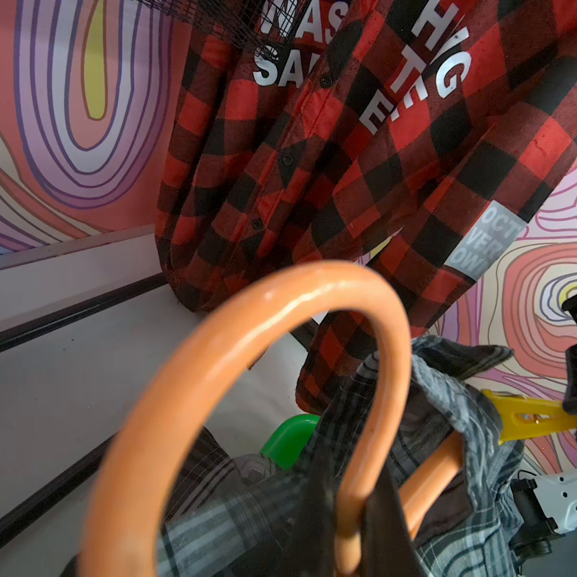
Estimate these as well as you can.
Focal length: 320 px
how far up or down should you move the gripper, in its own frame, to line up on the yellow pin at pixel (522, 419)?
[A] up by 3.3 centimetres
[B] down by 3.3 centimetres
[B]
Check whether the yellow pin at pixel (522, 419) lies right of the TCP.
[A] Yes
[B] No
[A]
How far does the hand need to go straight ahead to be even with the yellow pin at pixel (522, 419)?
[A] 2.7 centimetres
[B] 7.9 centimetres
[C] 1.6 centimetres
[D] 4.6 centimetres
[D]
